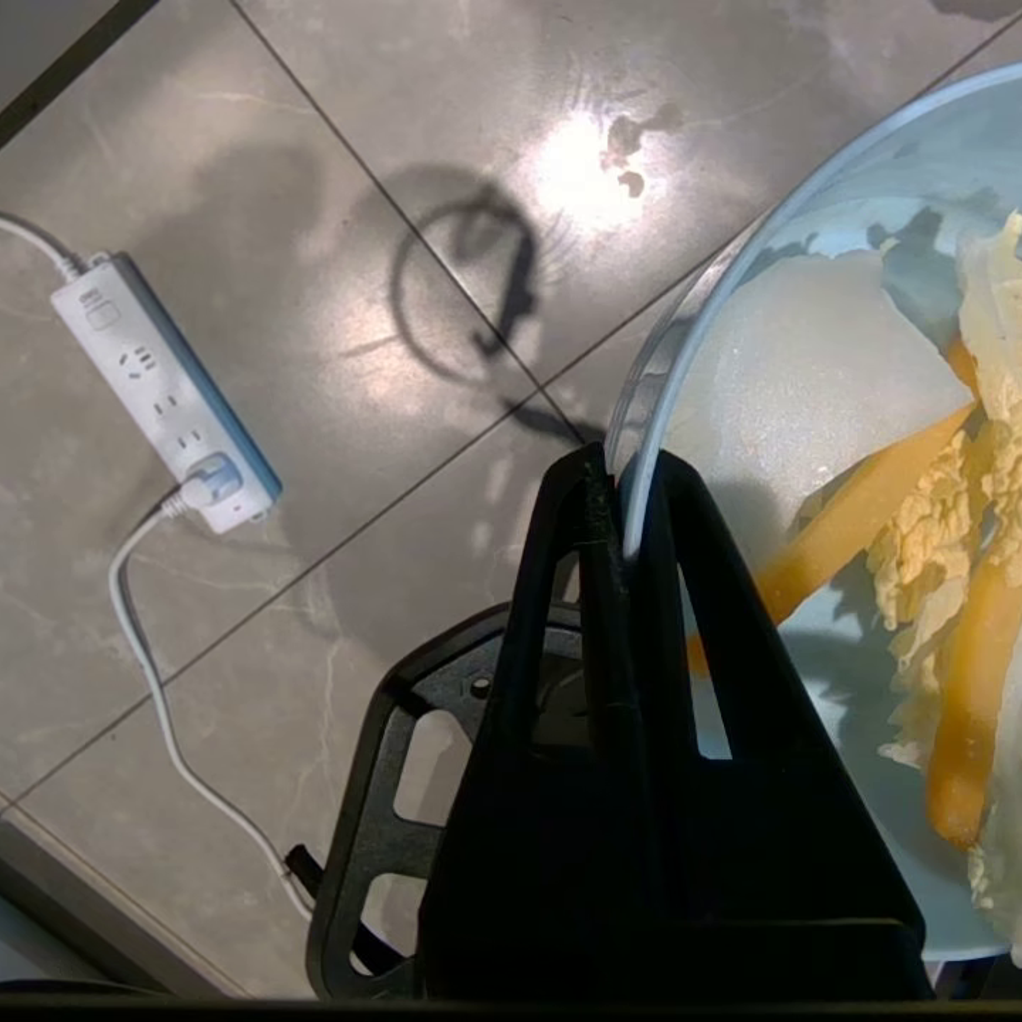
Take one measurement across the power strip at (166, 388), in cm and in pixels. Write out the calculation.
True size ≈ 21.6 cm
Endpoints: (83, 272), (257, 516)
Apparent size = sqrt((257 - 83)^2 + (516 - 272)^2) = 300 px
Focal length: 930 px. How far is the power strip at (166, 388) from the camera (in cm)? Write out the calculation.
Depth = focal length * true size / apparent size = 930 * 21.6 / 300 = 67.0 cm
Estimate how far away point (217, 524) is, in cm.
72.9
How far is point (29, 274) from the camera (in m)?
0.69
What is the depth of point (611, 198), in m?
0.70
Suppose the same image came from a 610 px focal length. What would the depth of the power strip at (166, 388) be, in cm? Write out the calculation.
Depth = focal length * true size / apparent size = 610 * 21.6 / 300 = 43.9 cm
